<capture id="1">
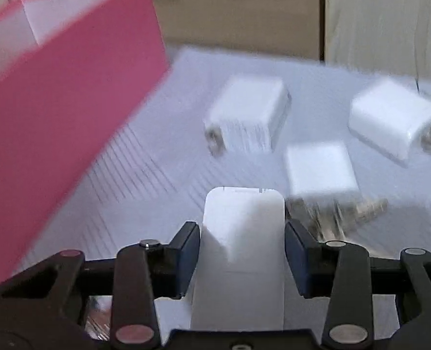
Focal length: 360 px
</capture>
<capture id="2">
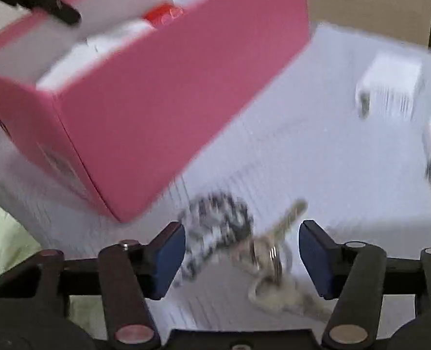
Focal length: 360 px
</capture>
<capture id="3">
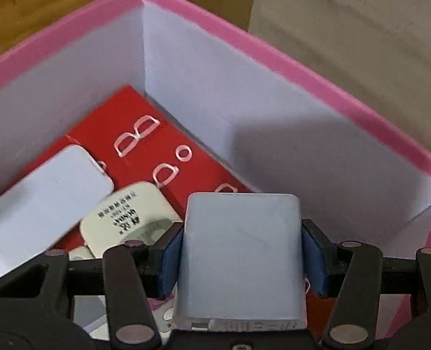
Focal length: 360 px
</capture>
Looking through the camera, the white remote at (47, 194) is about 7.4 inches away.
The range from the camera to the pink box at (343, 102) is 6.1 inches.
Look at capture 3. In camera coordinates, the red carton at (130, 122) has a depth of 9.1 inches.
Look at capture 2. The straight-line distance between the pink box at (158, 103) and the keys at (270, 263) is 4.7 inches.
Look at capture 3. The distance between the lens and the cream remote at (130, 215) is 7.7 inches.
